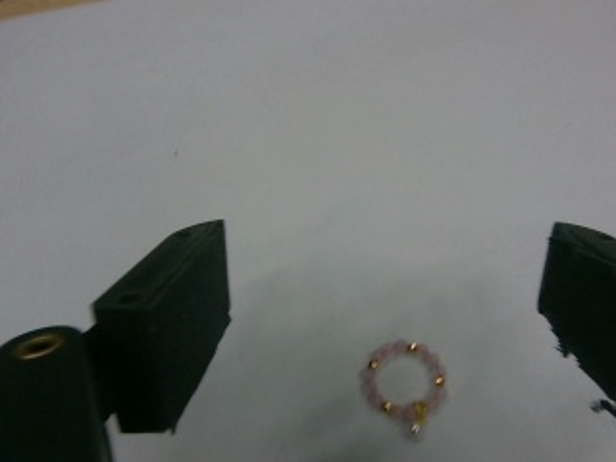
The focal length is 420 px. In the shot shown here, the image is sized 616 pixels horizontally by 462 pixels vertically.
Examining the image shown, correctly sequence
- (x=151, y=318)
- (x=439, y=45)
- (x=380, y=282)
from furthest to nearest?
(x=439, y=45) > (x=380, y=282) > (x=151, y=318)

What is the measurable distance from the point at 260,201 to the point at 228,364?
0.249 ft

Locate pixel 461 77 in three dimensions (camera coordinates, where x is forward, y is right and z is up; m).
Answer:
(0.241, 0.091, 0.091)

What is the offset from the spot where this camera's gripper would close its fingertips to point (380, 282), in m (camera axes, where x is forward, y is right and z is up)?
(0.053, 0.009, -0.013)

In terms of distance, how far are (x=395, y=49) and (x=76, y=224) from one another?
207 millimetres

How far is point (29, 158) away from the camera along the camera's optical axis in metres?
0.226

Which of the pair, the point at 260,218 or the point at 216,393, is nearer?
the point at 216,393

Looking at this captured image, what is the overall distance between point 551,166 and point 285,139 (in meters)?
0.133

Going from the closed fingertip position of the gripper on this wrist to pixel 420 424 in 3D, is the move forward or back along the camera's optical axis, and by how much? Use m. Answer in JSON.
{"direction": "forward", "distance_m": 0.020}

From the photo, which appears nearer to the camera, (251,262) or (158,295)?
(158,295)

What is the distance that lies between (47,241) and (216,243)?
134 millimetres

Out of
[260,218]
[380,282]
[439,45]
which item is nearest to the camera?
[380,282]

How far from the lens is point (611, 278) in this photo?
0.072m

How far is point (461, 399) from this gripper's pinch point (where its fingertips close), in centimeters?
6.3

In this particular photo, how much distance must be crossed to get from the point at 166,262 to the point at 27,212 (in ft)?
0.519

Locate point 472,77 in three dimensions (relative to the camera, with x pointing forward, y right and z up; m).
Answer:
(0.240, 0.098, 0.091)

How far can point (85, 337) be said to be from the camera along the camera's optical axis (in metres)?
0.071

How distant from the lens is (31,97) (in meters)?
0.258

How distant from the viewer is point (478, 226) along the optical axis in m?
0.176

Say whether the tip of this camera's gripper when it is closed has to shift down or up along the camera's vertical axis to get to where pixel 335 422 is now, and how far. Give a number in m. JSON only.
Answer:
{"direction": "down", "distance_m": 0.055}

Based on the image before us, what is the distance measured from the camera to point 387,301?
160 mm

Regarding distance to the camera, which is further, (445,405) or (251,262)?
(251,262)

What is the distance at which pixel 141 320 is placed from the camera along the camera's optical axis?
0.068 metres

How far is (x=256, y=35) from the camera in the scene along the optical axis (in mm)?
283

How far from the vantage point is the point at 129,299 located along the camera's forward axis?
0.236 ft

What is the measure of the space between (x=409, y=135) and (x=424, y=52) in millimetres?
80

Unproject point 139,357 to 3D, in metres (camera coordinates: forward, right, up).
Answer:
(0.070, -0.027, -0.020)
